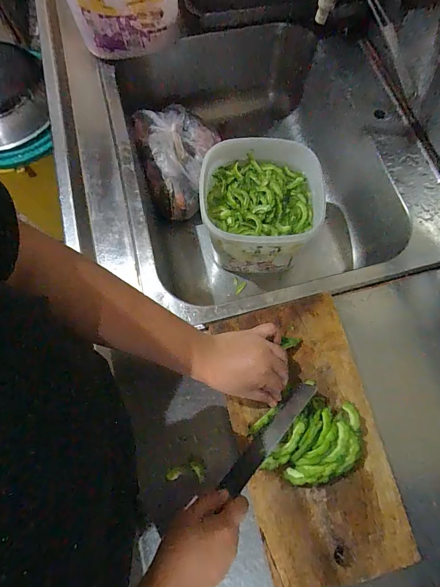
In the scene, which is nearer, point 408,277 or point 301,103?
point 408,277

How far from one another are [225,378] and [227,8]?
27.59 inches

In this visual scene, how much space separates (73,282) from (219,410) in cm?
26.2

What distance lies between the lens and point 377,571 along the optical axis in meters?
0.359

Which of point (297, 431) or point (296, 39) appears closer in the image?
point (297, 431)

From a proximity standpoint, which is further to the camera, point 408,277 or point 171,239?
point 171,239

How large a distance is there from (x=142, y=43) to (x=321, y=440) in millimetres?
754

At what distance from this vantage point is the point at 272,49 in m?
0.696

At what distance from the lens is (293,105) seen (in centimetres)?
77.9

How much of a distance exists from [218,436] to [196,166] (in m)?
0.550

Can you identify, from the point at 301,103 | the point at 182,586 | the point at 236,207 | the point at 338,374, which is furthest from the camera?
the point at 301,103

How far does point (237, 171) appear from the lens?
2.075 ft

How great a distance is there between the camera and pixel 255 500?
38.9cm

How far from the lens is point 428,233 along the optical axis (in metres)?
0.514

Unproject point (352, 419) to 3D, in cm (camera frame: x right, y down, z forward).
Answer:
(16.5, 15.7, 38.6)

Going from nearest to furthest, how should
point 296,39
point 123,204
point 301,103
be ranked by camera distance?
1. point 123,204
2. point 296,39
3. point 301,103

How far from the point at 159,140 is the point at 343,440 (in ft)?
2.093

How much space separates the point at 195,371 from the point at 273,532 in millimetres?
217

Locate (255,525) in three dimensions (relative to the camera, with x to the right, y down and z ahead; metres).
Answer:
(0.044, 0.282, 0.383)

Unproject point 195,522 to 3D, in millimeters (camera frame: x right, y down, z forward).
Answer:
(-24, 234, 325)

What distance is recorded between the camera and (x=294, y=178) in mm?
624

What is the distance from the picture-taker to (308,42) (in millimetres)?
671

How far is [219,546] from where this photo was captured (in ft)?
1.006
